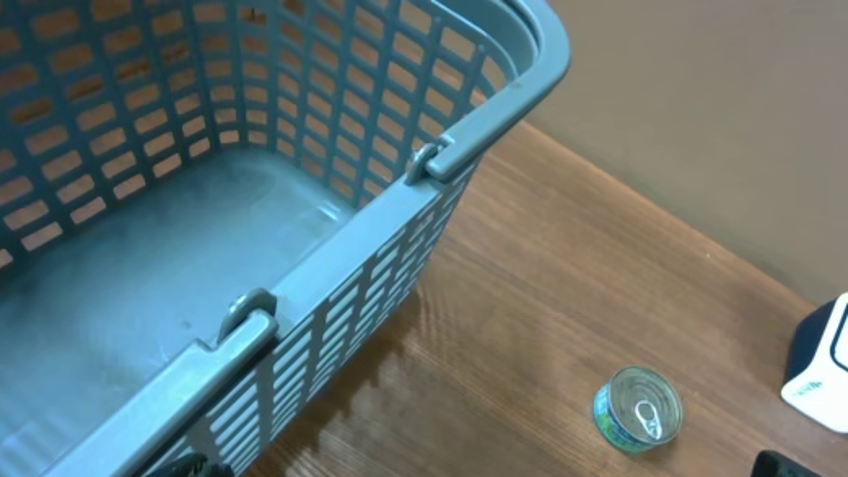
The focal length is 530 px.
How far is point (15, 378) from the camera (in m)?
0.357
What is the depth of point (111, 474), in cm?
13.0
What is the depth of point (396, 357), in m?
0.475
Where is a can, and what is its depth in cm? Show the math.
Location: (637, 406)
Edges: (607, 440), (670, 383)
Size in pixels = sqrt((670 - 607)^2 + (440 - 383)^2) = 85 px
Actual size: about 8.2 cm
Distance = focal length * actual size / size in pixels = 530 * 8.2 / 85 = 51.1 cm
